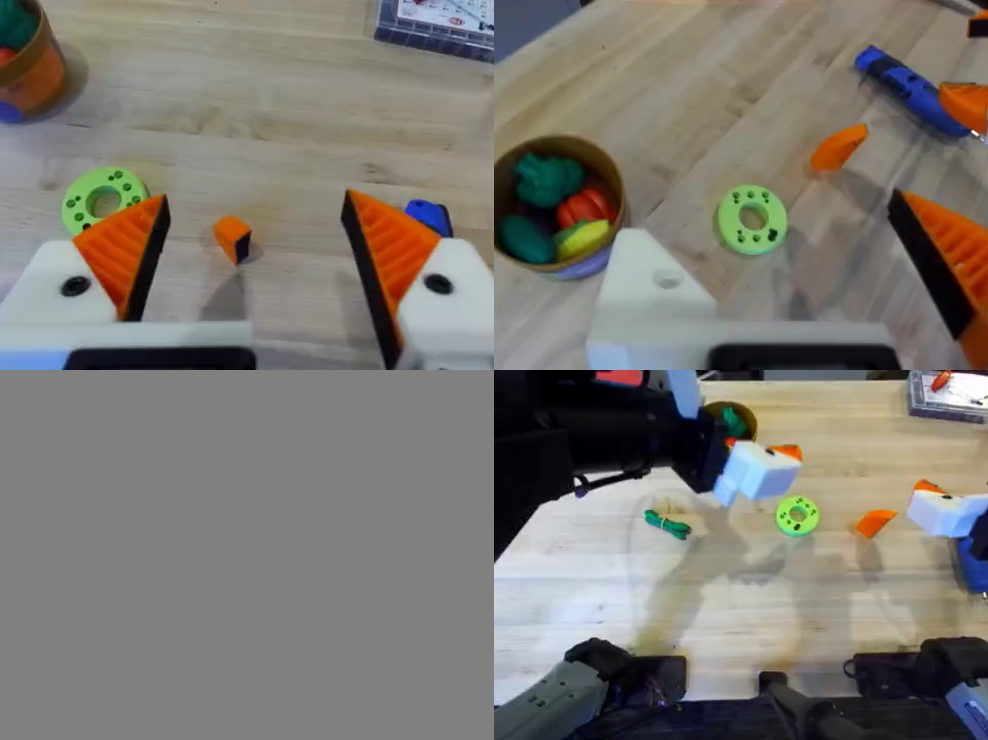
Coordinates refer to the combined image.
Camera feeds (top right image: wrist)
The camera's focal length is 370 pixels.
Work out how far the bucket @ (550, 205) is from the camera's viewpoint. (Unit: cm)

37.8 cm

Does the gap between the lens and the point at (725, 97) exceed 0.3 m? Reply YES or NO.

YES

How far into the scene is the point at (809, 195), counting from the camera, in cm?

52.0 cm

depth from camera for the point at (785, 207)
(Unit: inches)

19.9 in

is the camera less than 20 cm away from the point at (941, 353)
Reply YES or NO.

NO

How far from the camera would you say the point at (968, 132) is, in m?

0.582 m

